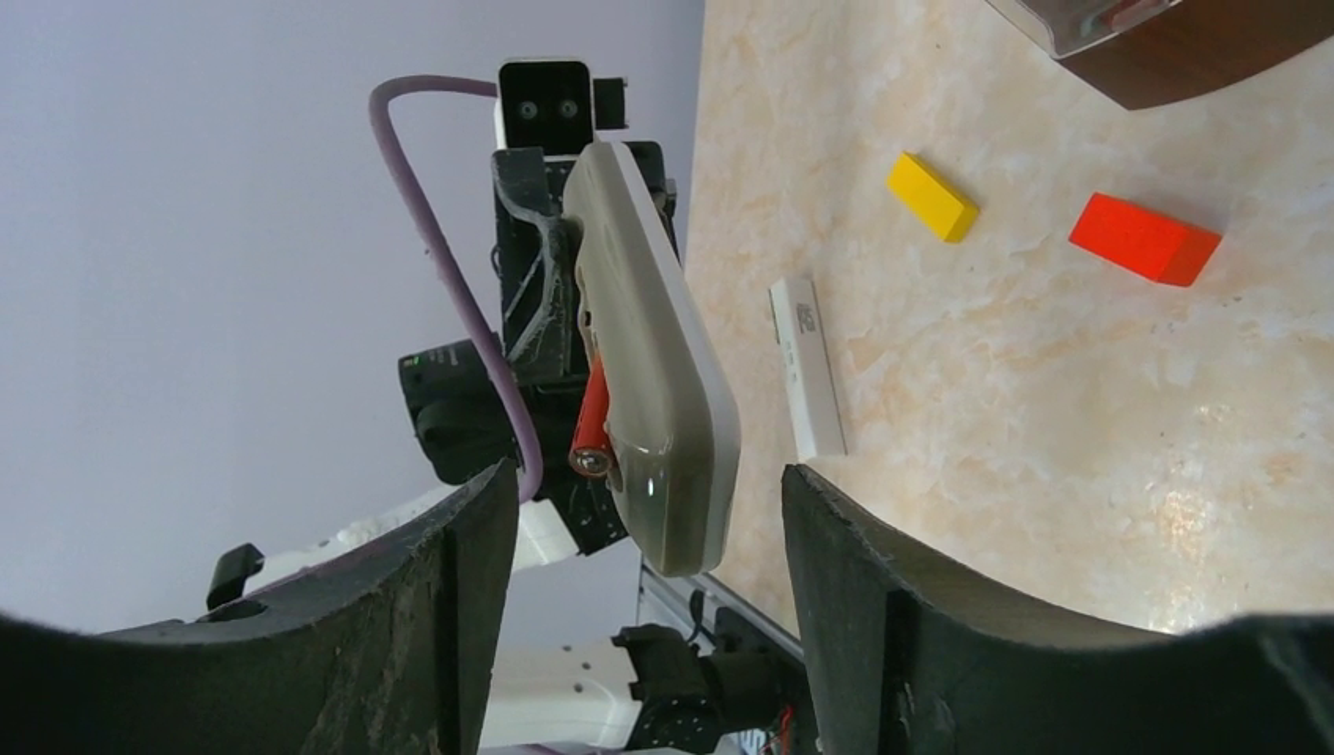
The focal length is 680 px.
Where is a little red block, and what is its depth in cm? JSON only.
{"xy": [1141, 239], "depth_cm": 30.1}
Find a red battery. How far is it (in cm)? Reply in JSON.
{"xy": [590, 449], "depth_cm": 14.7}
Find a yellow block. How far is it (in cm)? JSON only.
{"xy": [938, 203], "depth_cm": 42.7}
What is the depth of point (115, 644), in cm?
4.1
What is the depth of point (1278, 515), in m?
0.27
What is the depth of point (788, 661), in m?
0.56
